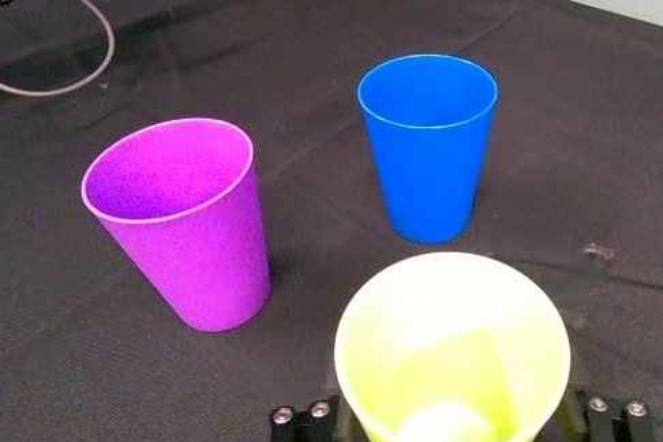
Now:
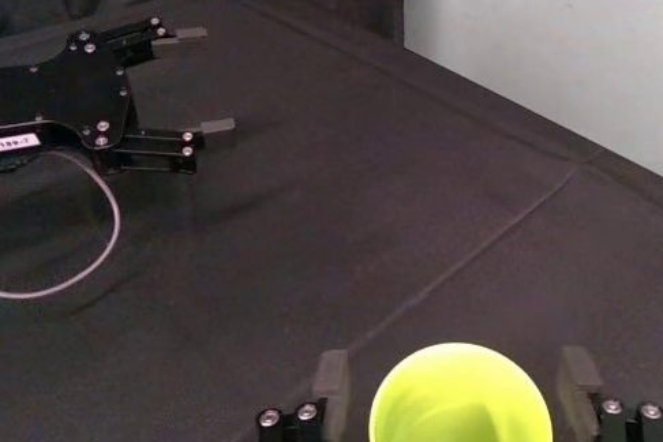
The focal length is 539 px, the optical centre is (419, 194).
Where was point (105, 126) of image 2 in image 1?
out of view
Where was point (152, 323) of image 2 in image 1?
hidden
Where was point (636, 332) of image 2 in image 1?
[576, 99]
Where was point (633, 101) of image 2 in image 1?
out of view
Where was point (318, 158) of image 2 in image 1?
[285, 18]
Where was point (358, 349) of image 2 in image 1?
[339, 129]
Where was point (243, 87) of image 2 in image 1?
out of view
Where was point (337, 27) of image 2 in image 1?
out of view
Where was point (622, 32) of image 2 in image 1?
out of view
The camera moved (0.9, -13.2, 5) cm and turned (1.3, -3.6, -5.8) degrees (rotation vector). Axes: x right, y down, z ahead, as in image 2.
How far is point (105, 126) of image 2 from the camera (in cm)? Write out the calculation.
Same point in image 1: out of view, so can't triangulate
Estimated depth ≈ 28.5 cm
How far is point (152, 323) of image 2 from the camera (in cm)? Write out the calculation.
Same point in image 1: hidden, so can't triangulate
Estimated depth ≈ 32.7 cm
